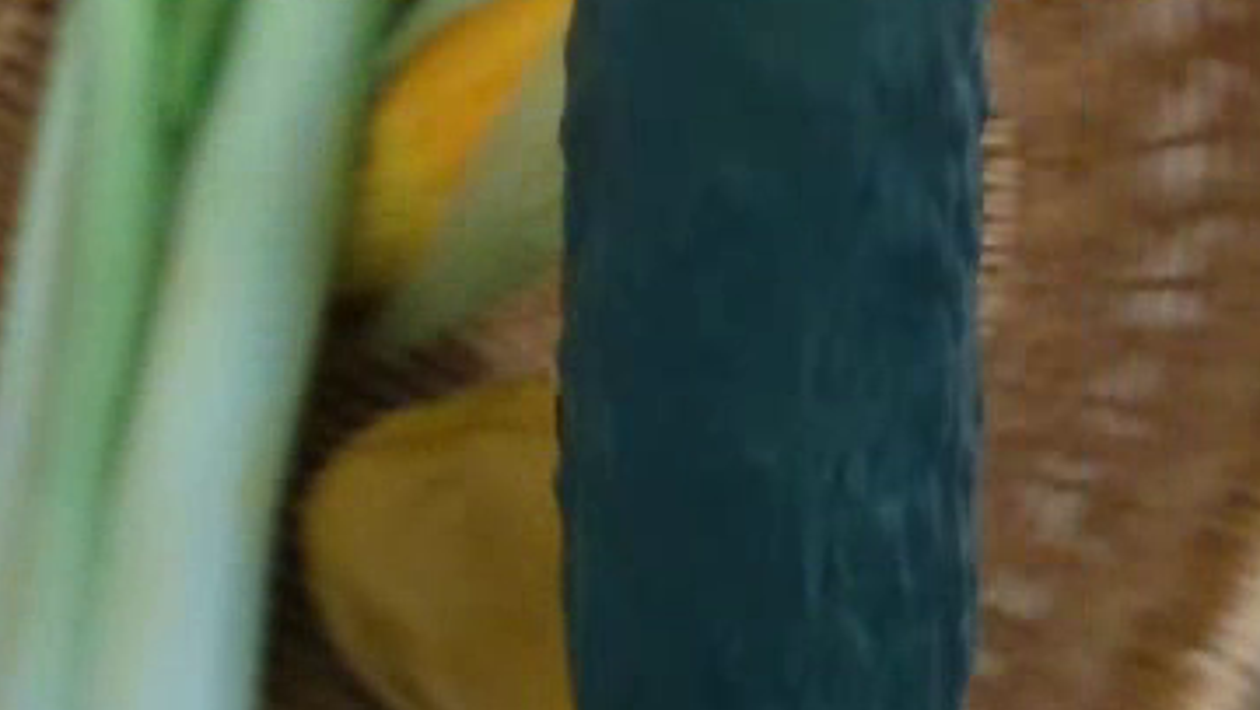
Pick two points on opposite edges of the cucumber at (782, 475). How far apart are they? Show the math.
Actual size ≈ 3.2 cm
Opposite edges: (563, 470), (976, 481)
Size in pixels = sqrt((976 - 563)^2 + (481 - 470)^2) = 413 px
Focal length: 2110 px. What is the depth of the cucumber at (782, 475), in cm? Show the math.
Distance from the camera = focal length * actual size / size in pixels = 2110 * 3.2 / 413 = 16.3 cm
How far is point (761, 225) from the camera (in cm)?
15.6
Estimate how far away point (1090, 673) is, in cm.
30.0
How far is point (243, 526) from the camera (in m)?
0.311
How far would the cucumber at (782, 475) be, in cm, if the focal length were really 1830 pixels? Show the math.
Distance from the camera = focal length * actual size / size in pixels = 1830 * 3.2 / 413 = 14.2 cm
